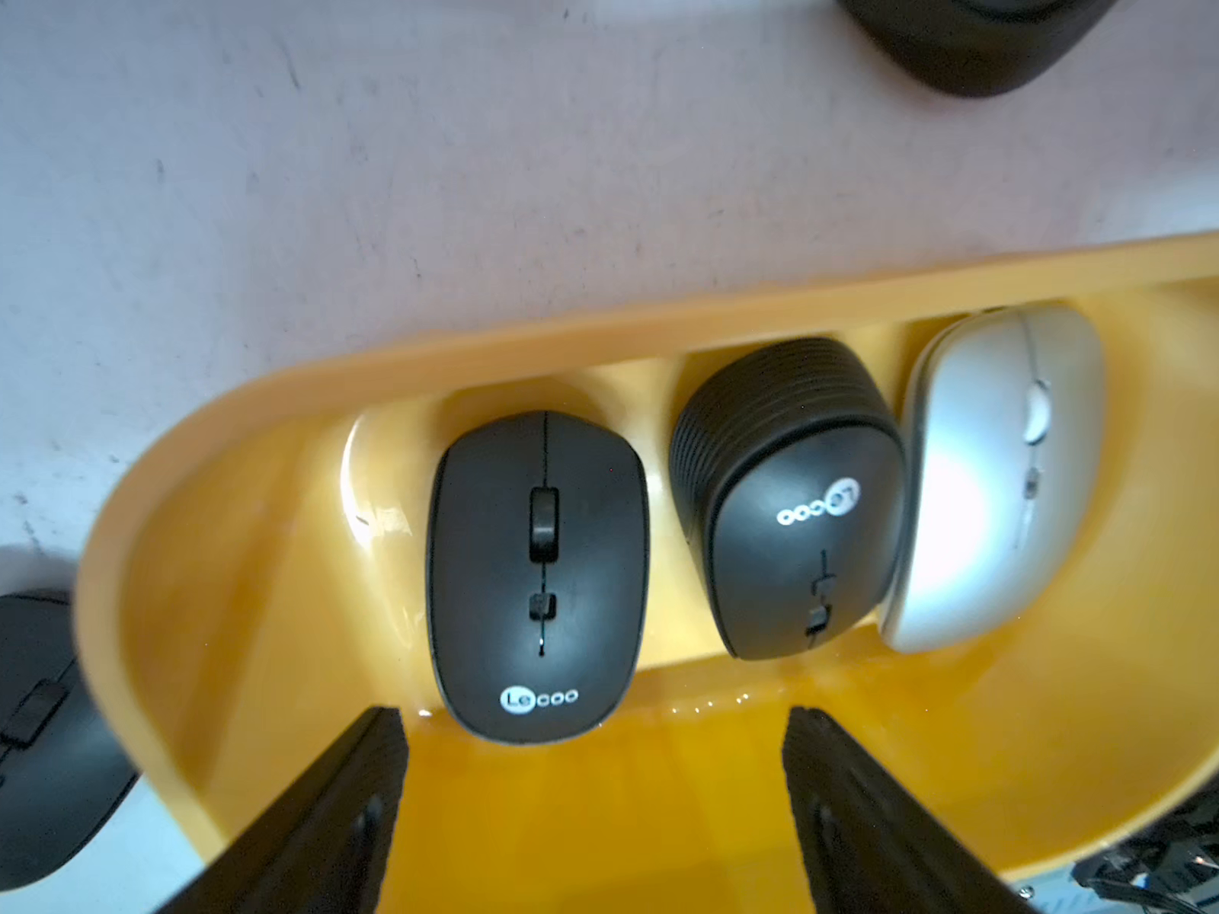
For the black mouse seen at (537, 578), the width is 56 mm.
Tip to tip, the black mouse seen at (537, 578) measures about 87 mm.
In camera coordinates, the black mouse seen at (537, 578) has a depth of 126 mm.
